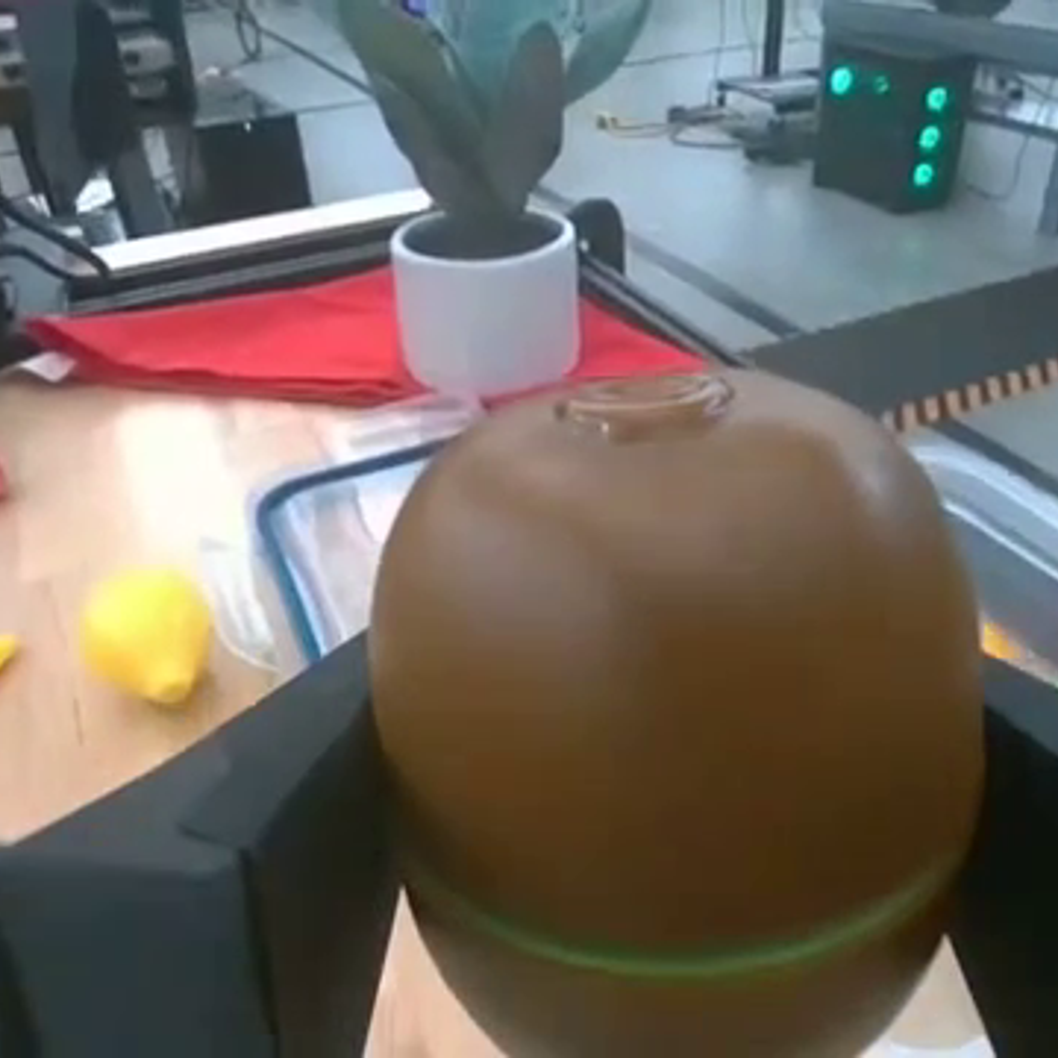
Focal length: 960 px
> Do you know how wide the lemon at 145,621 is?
Approx. 4.1cm
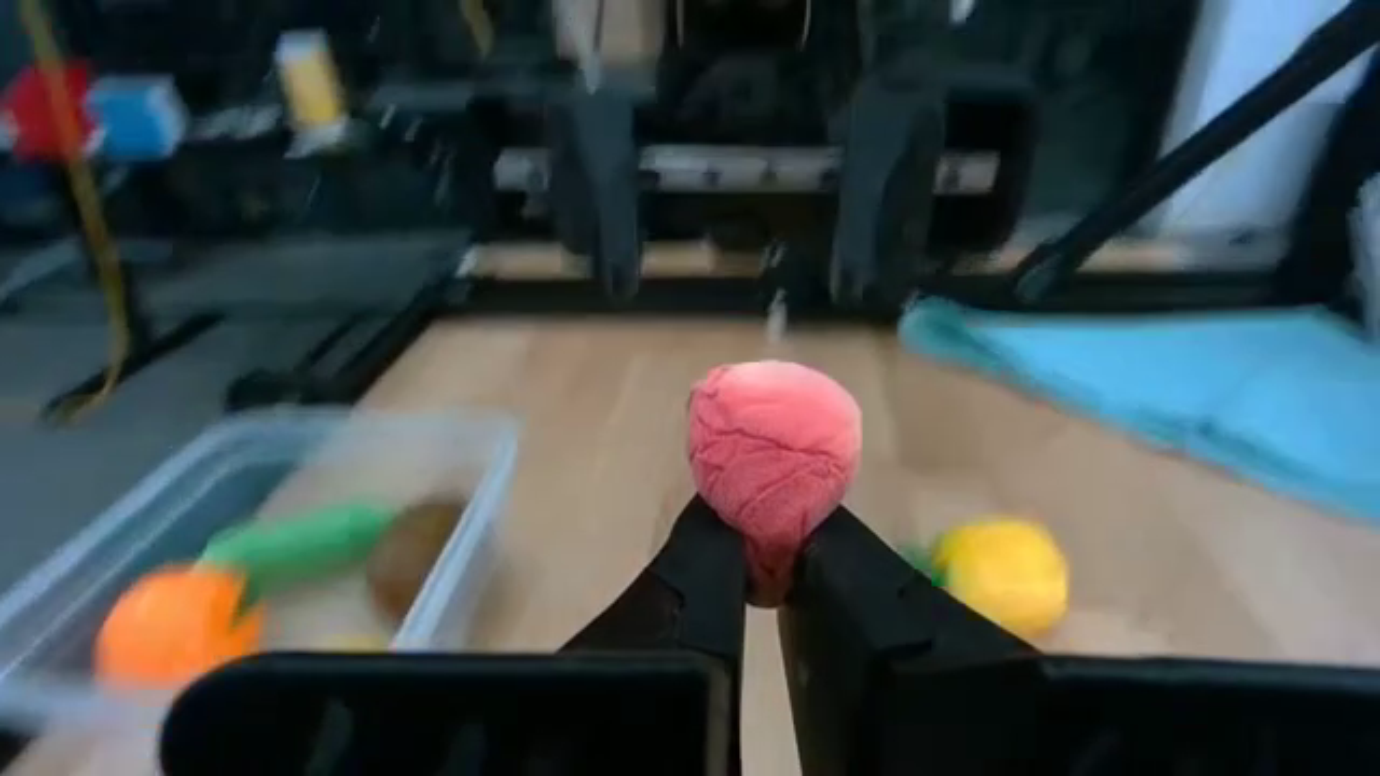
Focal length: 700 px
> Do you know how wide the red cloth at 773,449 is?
Approx. 1.9cm
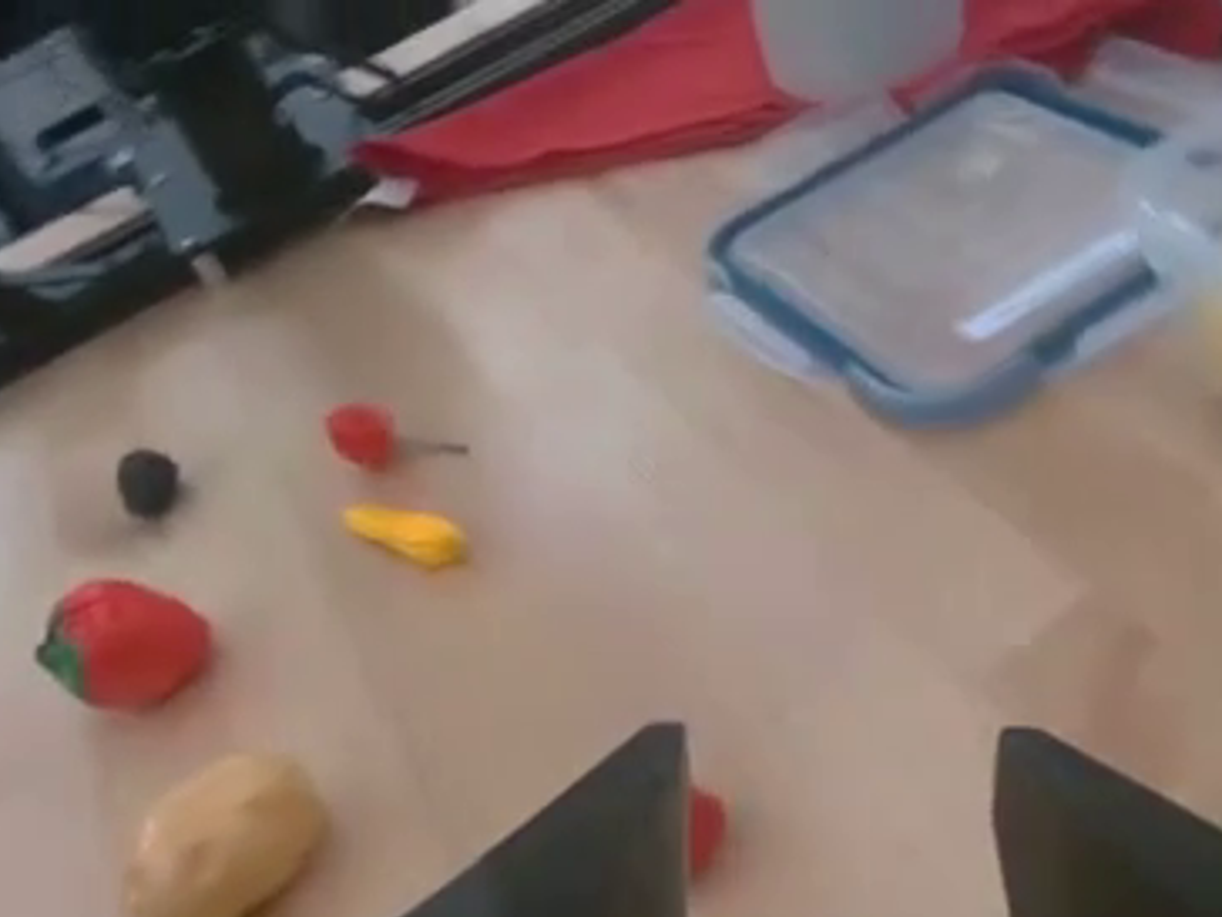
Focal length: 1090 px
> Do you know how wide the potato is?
Approx. 3.9cm
